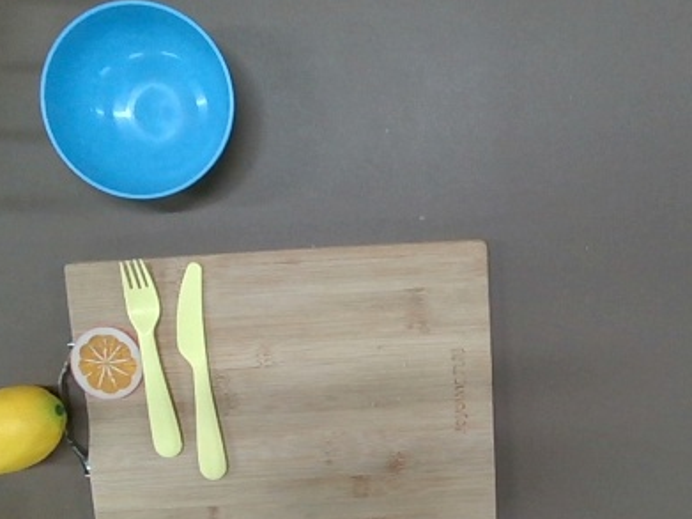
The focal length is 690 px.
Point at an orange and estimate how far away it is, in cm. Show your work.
Pixel: (105, 355)
Edge pixels: (105, 328), (105, 399)
Span in pixels = 399 - 328 = 71 px
True span ≈ 5.7 cm
Depth = focal length × true span / span in pixels = 690 × 5.7 / 71 = 55.4 cm
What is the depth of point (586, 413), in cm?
56.8
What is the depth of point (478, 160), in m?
0.539
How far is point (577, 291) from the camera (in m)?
0.554
